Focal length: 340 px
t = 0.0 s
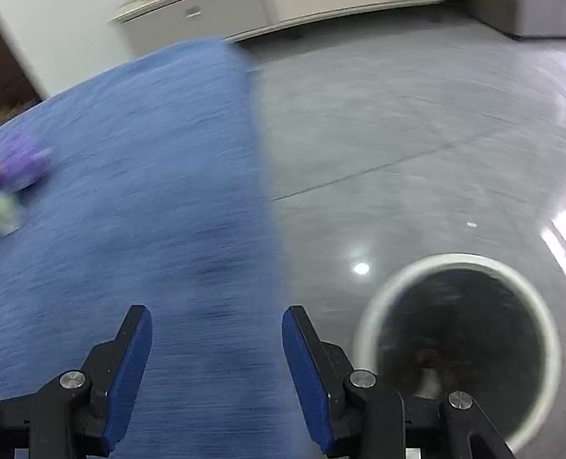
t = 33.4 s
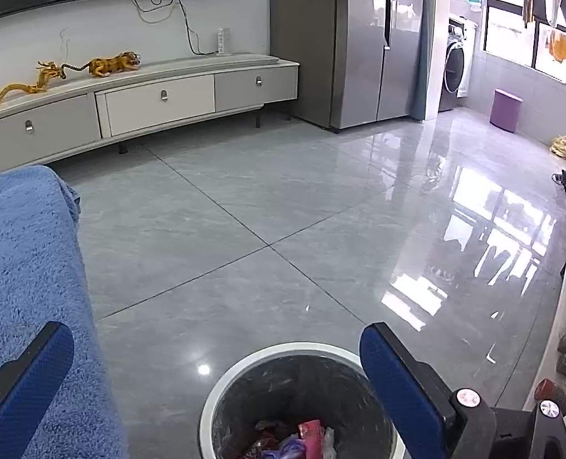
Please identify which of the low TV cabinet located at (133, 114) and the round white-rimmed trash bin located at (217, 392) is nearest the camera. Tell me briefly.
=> Should be the round white-rimmed trash bin.
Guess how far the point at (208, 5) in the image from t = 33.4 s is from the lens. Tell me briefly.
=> Depth: 1.599 meters.
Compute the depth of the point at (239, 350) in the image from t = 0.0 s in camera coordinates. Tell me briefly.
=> 0.144 meters, roughly.
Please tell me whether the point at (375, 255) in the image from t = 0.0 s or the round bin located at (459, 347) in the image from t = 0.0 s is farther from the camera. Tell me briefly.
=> Farther: the point at (375, 255) in the image from t = 0.0 s
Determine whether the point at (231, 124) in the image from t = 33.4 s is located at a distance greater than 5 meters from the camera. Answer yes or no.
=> No.
